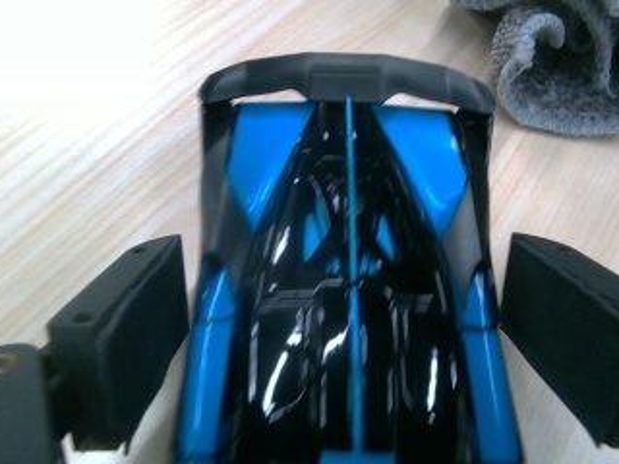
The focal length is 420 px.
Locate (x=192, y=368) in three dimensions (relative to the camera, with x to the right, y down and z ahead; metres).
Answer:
(-0.021, 0.024, 0.074)

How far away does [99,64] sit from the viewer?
0.471ft

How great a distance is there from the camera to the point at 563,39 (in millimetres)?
129

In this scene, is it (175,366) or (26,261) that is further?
(26,261)

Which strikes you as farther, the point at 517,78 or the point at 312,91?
the point at 517,78

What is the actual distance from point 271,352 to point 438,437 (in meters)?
0.031

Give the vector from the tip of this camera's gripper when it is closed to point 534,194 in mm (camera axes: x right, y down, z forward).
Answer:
(61, -19, 15)

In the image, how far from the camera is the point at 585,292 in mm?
66

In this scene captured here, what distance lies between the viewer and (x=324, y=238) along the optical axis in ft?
0.263

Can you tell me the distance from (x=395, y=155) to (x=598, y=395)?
0.053 meters

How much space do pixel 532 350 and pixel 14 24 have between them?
0.632 ft

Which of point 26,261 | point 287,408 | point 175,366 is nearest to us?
point 287,408

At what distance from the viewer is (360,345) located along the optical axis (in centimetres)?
7.2

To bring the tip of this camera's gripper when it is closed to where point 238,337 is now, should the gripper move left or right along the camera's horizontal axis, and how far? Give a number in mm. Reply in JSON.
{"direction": "left", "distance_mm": 21}

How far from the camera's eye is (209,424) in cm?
7.0

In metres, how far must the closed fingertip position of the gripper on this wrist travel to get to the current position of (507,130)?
0.074

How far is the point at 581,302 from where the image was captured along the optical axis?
0.067 meters

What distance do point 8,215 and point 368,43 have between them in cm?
13.0

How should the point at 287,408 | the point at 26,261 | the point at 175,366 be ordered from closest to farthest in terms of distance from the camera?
1. the point at 287,408
2. the point at 175,366
3. the point at 26,261

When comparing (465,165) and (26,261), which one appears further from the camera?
(26,261)

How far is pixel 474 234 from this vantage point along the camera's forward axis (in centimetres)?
8.1

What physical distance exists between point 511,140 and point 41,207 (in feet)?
0.479

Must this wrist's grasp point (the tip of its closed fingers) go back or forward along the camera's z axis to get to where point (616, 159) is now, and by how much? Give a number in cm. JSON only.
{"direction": "forward", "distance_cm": 2.2}

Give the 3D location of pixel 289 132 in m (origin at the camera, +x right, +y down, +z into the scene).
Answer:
(-0.004, -0.021, 0.087)

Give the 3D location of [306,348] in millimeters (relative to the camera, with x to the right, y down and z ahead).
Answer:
(-1, 20, 72)

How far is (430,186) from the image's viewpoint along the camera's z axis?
0.083 metres

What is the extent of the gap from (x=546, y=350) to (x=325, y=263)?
4.3 cm
